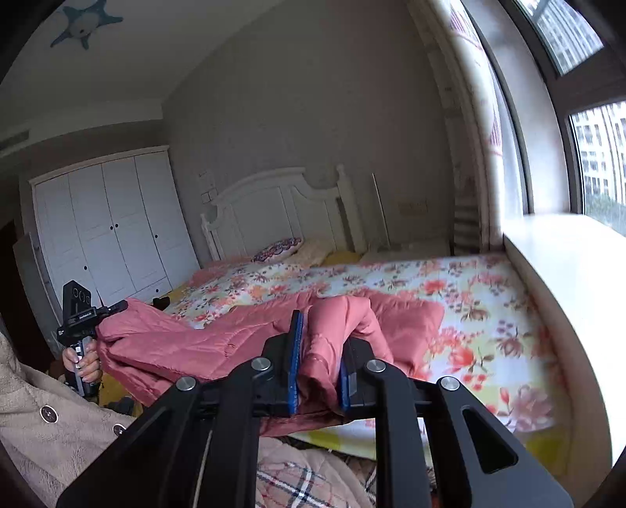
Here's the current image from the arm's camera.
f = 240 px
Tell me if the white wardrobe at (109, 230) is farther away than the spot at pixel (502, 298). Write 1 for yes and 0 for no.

1

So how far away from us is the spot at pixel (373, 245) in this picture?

5.1 ft

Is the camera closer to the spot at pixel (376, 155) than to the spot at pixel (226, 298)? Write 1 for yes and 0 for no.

0

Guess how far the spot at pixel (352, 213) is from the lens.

5.0 ft

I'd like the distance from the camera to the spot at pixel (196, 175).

7.1 ft

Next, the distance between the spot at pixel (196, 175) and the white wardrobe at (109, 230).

3.6 ft

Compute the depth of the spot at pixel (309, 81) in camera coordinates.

4.4 ft

